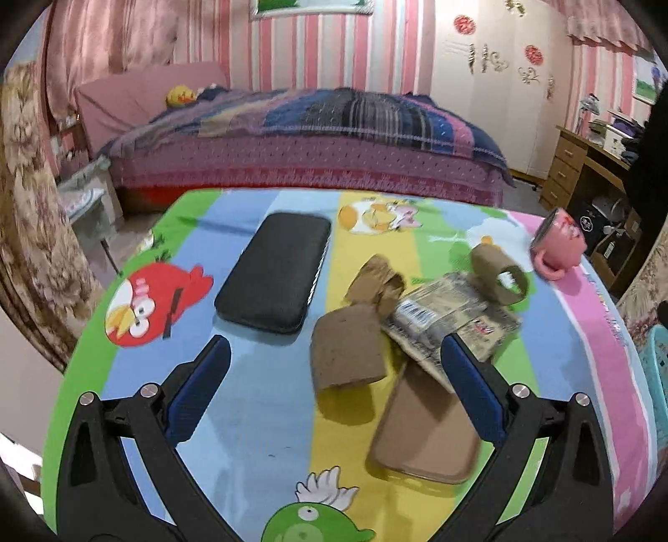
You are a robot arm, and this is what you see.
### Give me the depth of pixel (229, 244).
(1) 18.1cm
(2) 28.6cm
(2) 28.6cm

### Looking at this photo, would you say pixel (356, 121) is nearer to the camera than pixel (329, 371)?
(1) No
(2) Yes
(1) No

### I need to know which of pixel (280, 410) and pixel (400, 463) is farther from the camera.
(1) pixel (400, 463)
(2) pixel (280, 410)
(2) pixel (280, 410)

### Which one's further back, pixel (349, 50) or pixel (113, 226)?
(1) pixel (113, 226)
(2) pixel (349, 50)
(2) pixel (349, 50)

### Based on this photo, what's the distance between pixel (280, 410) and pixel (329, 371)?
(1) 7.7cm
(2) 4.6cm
(2) 4.6cm

